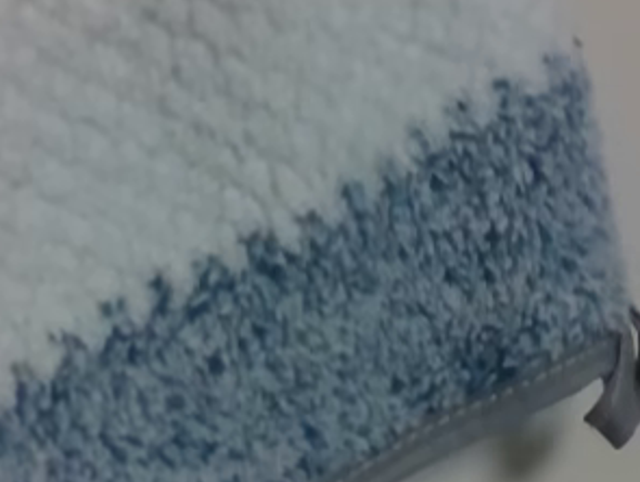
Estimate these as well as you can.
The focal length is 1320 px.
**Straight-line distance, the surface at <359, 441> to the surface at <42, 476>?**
5.2 centimetres

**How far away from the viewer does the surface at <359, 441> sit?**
21.4 centimetres

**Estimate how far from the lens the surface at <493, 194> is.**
21.5 centimetres

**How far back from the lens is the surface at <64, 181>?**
19.3 centimetres

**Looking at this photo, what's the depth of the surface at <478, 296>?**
21.8 centimetres

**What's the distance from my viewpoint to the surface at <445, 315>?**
21.8 centimetres

